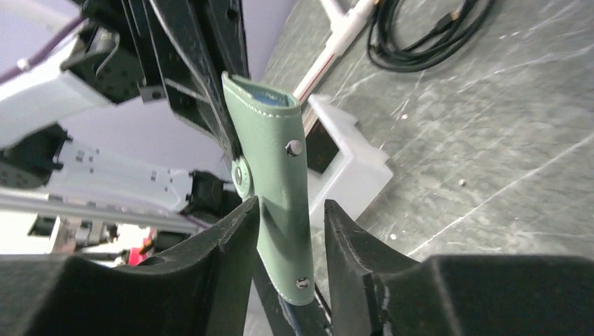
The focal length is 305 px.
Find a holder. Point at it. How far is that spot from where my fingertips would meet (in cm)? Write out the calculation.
Where the fingertips would meet: pixel (290, 205), depth ≈ 14.9 cm
Holder: pixel (277, 175), depth ≈ 12.9 cm
Ahead = object depth - fingertip depth = 12.9 - 14.9 = -2.0 cm
Right of the fingertips ≈ -0.5 cm
Down from the fingertips ≈ -1.5 cm
Straight-line distance = sqrt(ahead^2 + right^2 + down^2) = sqrt((-2.0)^2 + (-0.5)^2 + (-1.5)^2) = 2.5 cm
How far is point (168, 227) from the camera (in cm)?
73.5
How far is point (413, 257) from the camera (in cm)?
31.2
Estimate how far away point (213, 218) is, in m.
0.570
